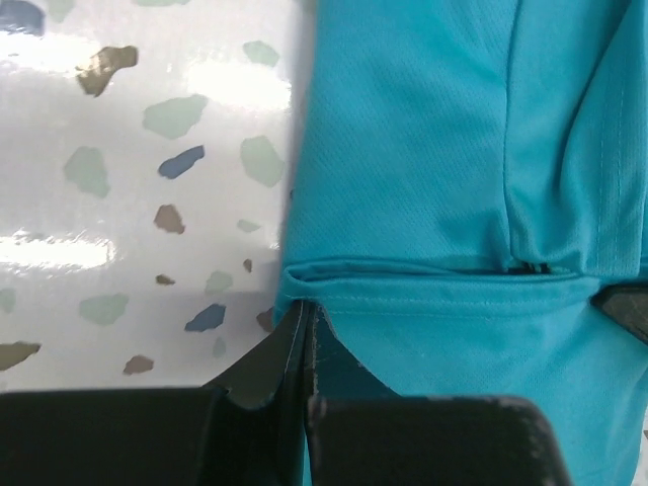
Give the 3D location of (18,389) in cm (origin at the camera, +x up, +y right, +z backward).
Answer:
(-4.8, -10.5, -13.1)

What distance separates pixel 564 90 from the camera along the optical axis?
0.558 feet

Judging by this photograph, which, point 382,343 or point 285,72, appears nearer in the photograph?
point 285,72

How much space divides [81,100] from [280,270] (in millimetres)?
84

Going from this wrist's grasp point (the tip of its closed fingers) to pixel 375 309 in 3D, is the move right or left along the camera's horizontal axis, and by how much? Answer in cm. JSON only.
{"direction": "right", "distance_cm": 2.6}

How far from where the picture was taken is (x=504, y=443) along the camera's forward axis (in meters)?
0.03

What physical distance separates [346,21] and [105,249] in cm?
11.1

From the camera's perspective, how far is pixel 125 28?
11.5cm

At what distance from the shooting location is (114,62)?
0.12 meters

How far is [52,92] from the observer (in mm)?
113

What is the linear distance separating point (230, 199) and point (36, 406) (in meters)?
0.11

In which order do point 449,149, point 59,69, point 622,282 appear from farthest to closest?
1. point 622,282
2. point 449,149
3. point 59,69

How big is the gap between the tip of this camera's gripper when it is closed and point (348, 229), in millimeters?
35

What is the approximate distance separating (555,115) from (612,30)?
4.2cm

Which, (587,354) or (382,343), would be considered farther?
(587,354)

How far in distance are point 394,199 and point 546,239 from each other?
7.7 centimetres

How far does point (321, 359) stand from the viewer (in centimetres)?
9.1

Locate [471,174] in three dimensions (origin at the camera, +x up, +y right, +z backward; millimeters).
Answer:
(29, 57, -159)

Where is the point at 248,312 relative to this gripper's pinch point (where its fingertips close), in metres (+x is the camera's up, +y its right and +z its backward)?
(-0.001, -0.024, -0.004)

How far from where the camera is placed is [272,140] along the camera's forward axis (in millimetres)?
139

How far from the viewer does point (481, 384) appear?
18.7cm

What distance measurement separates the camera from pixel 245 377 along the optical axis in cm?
8.0

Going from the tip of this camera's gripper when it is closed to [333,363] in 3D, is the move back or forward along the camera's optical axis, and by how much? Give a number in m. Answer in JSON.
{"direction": "back", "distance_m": 0.060}

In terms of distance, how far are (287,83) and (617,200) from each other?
14.9 centimetres

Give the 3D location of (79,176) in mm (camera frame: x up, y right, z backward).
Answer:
(22, -78, -121)

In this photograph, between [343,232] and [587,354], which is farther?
[587,354]

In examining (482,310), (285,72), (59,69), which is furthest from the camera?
(482,310)
